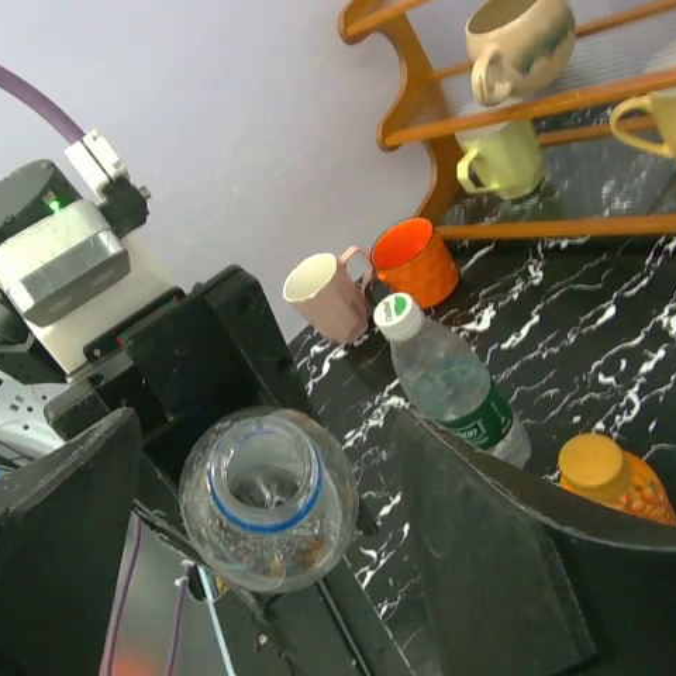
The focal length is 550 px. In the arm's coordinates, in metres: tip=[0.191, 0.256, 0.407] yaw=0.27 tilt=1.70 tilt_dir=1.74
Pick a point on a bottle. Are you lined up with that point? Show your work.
Bottle: pixel (599, 471)
Where the gripper would land if lowered straight down: (342, 489)
Gap right in the picture: about 0.069 m
Gap up in the picture: about 0.114 m
Picture right, in the arm's axes = (cos(yaw), sin(yaw)) = (cos(0.27), sin(0.27)) = (0.964, 0.267)
Picture up, in the arm's axes = (-sin(yaw), cos(yaw)) = (-0.267, 0.964)
Move = gap right * picture right + gap up * picture up = 0.069 * (0.964, 0.267) + 0.114 * (-0.267, 0.964) = (0.036, 0.128) m
New position = tip + move = (0.191, 0.256) + (0.036, 0.128) = (0.227, 0.384) m
Distance to move = sqrt(0.036^2 + 0.128^2) = 0.133 m
Lined up (within 0.02 m)? 0.133 >= 0.02, so no
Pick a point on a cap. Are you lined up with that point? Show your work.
Cap: pixel (399, 317)
Where the gripper would land if lowered straight down: (342, 489)
Gap right in the picture: about 0.001 m
Gap up in the picture: about 0.210 m
Picture right, in the arm's axes = (cos(yaw), sin(yaw)) = (cos(0.27), sin(0.27)) = (0.964, 0.267)
Picture up, in the arm's axes = (-sin(yaw), cos(yaw)) = (-0.267, 0.964)
Move = gap right * picture right + gap up * picture up = 0.001 * (0.964, 0.267) + 0.210 * (-0.267, 0.964) = (-0.055, 0.203) m
New position = tip + move = (0.191, 0.256) + (-0.055, 0.203) = (0.136, 0.459) m
Distance to move = sqrt((-0.055)^2 + 0.203^2) = 0.210 m
Lined up (within 0.02 m)? 0.210 >= 0.02, so no
